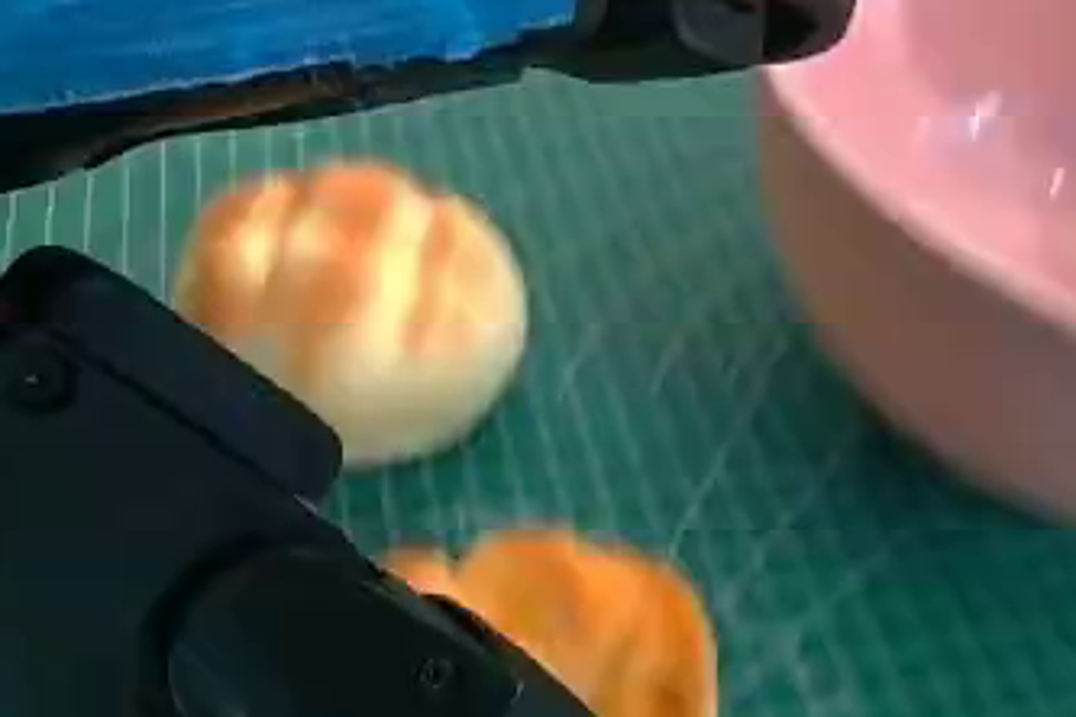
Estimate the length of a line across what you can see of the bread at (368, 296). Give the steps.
True size ≈ 7.4 cm
Edges: (245, 185), (489, 406)
Size in pixels = √((489 - 245)² + (406 - 185)²) = 329 px
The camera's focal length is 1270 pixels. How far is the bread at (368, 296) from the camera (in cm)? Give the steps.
Depth = focal length · true size / size in pixels = 1270 · 7.4 / 329 = 28.6 cm
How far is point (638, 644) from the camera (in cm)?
21.7
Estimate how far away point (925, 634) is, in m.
0.270
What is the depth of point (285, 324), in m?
0.270
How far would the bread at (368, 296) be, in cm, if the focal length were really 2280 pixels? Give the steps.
Depth = focal length · true size / size in pixels = 2280 · 7.4 / 329 = 51.3 cm
